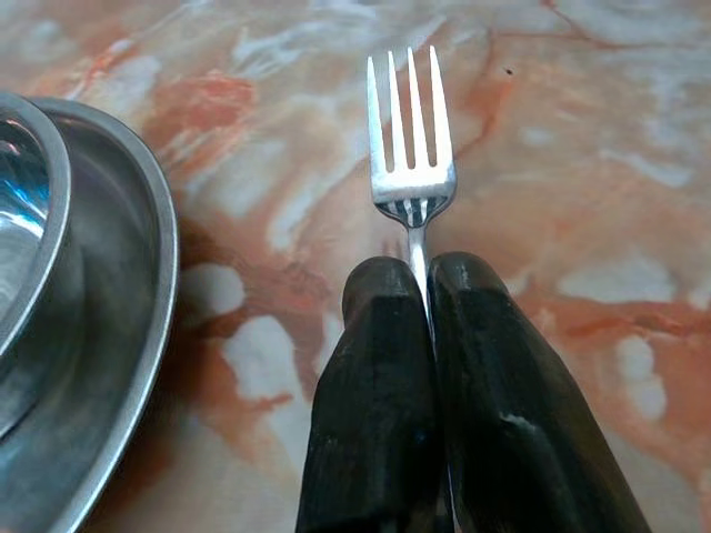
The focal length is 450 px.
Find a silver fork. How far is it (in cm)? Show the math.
Position in the image: (408, 194)
Opposite edges: (372, 189), (455, 180)
Apparent size = √((455 − 372)² + (189 − 180)²) = 83 px
Actual size ≈ 2.4 cm
Depth = focal length × actual size ÷ apparent size = 450 × 2.4 ÷ 83 = 13.0 cm
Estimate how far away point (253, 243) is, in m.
0.165
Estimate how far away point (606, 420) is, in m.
0.122
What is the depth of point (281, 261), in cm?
15.9
